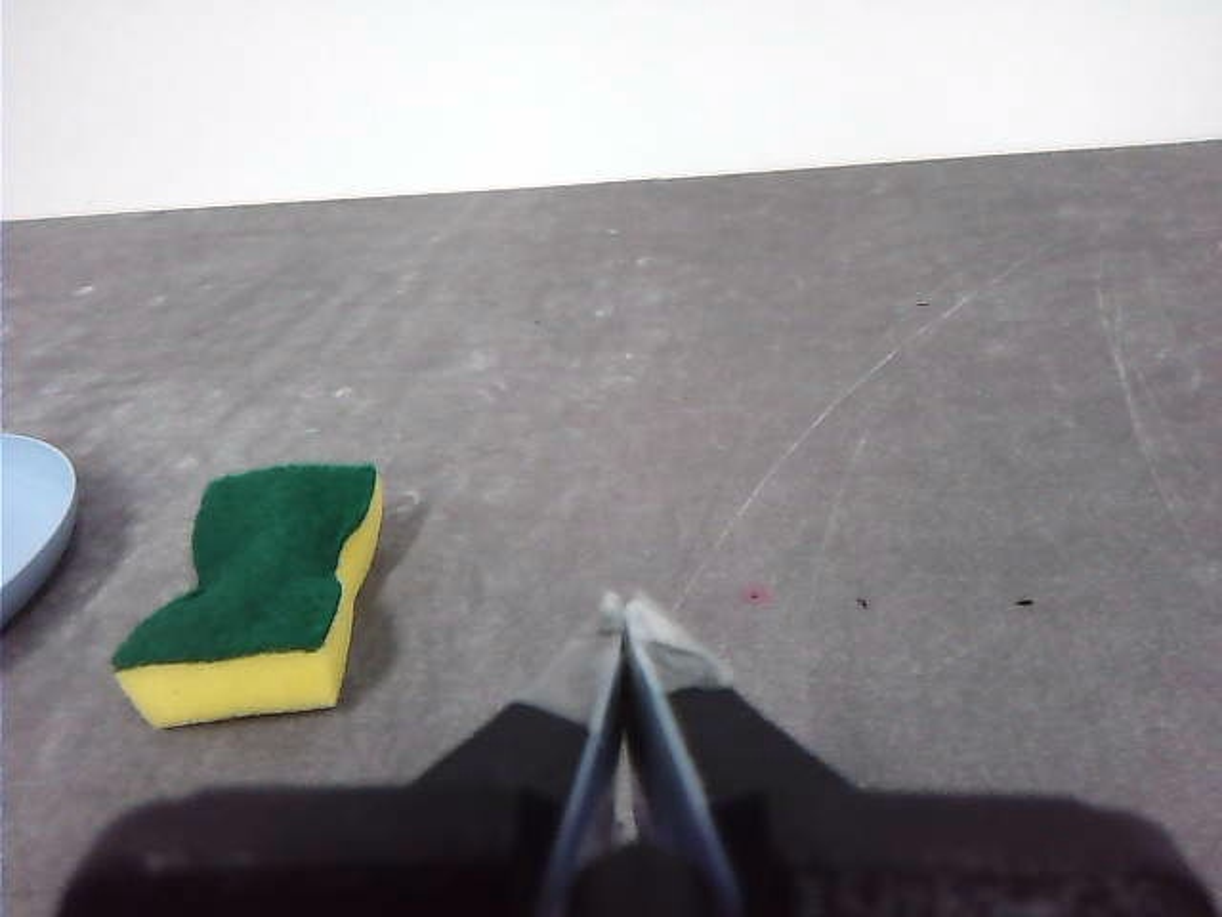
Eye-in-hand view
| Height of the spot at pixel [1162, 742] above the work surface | 0 millimeters |
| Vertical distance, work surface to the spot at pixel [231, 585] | 34 millimeters |
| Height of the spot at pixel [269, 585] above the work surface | 34 millimeters |
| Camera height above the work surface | 215 millimeters |
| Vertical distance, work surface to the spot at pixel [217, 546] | 31 millimeters |
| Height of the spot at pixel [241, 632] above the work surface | 34 millimeters |
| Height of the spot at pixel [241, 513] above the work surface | 36 millimeters |
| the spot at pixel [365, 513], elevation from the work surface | 28 millimeters |
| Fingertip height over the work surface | 120 millimeters |
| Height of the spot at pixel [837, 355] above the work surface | 0 millimeters |
